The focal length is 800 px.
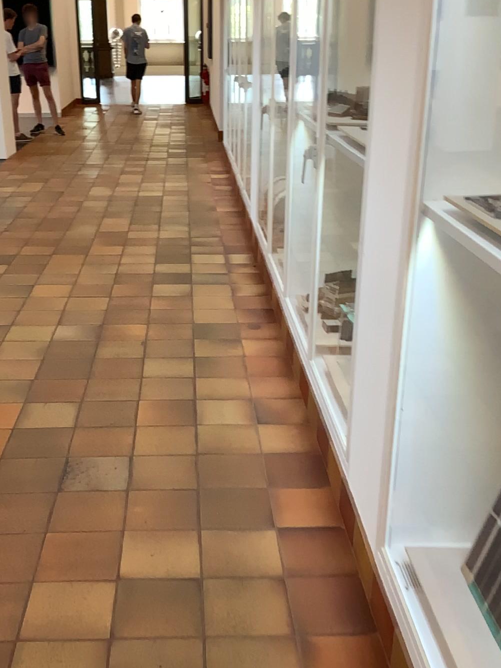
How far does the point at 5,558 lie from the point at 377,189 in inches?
62.1

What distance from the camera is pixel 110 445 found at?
3.18m

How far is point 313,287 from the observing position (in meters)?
4.22

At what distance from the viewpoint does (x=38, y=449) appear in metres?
3.13

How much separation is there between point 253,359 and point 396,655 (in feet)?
6.96

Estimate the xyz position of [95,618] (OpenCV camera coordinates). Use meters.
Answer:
(-0.44, 0.80, 2.22)

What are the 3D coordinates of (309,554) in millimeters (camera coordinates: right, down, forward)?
(186, 695, 2536)

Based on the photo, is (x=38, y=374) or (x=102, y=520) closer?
(x=102, y=520)

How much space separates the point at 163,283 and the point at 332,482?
2.34 metres

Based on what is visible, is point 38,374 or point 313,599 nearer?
point 313,599

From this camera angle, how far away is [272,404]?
140 inches

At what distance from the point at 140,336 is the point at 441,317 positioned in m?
2.38

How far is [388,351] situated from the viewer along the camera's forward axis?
209 cm

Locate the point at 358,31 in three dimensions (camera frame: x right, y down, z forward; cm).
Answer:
(50, -142, 381)

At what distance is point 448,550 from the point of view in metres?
2.21

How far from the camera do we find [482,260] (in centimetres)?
158

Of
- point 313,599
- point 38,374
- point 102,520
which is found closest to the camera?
point 313,599

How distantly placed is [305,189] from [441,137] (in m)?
2.42

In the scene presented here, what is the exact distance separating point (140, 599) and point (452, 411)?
1.03 m

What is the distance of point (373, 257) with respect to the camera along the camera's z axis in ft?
6.84

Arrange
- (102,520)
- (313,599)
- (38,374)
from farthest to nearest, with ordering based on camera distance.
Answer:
(38,374) > (102,520) > (313,599)

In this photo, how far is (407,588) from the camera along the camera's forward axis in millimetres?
2081

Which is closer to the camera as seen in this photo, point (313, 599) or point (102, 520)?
point (313, 599)
